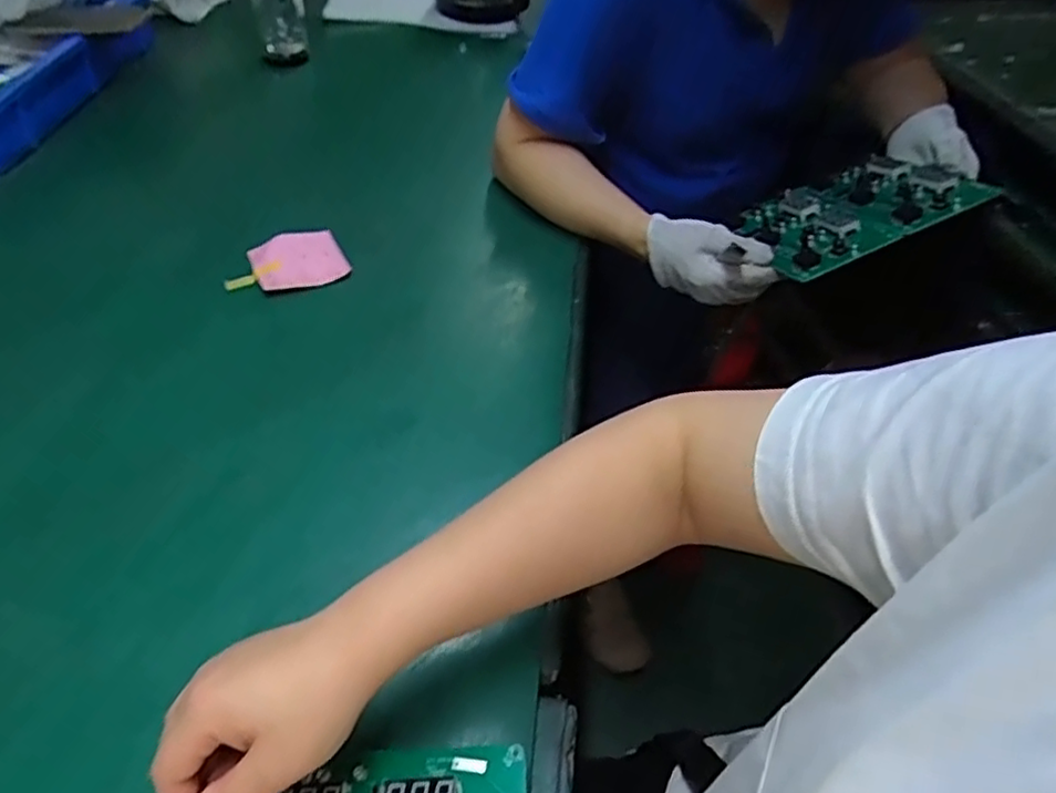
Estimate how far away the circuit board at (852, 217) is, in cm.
65.8
